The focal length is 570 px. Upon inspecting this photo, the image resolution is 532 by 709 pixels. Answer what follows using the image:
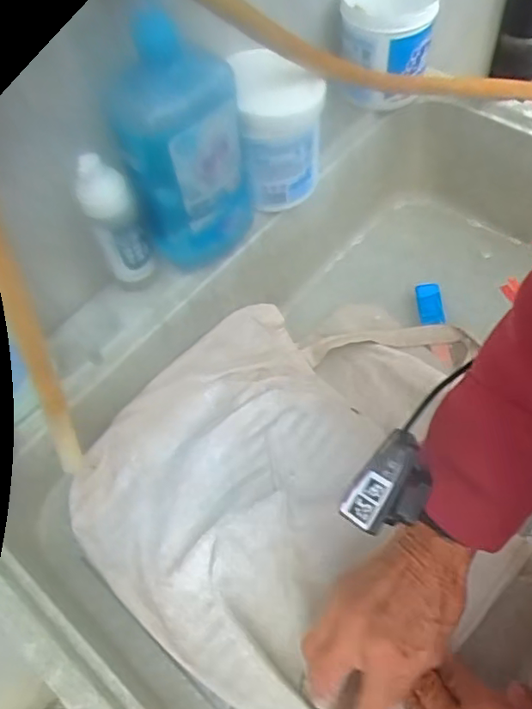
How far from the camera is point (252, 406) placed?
24.62 inches

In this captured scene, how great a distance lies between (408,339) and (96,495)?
0.450 m

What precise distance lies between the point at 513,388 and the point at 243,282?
397mm

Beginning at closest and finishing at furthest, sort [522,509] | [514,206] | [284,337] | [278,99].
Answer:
[522,509] < [278,99] < [284,337] < [514,206]

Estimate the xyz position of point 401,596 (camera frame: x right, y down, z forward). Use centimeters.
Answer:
(9.2, 16.4, 38.6)

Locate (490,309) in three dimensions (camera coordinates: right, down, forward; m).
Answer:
(0.340, -0.068, 0.866)

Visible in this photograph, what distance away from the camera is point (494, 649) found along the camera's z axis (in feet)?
1.442

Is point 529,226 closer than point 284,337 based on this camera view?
No

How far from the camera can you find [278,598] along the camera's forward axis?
49.4 cm

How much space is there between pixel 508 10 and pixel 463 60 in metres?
0.114

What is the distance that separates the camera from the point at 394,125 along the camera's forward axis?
773 mm

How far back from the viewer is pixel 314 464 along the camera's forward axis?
56.8 cm

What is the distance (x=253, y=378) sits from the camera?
0.653 m

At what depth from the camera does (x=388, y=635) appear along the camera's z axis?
367mm

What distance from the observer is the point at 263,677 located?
1.487 feet

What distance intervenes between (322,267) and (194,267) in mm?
274

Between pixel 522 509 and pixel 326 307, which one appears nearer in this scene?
pixel 522 509

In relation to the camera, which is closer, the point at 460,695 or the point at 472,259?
the point at 460,695

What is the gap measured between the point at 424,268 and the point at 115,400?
521mm

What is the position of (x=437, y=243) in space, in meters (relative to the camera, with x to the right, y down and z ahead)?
(0.263, -0.171, 0.876)

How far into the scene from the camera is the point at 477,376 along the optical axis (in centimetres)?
38.4

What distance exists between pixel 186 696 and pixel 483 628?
24.7 cm

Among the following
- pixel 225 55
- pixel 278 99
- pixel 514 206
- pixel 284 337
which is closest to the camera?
pixel 225 55
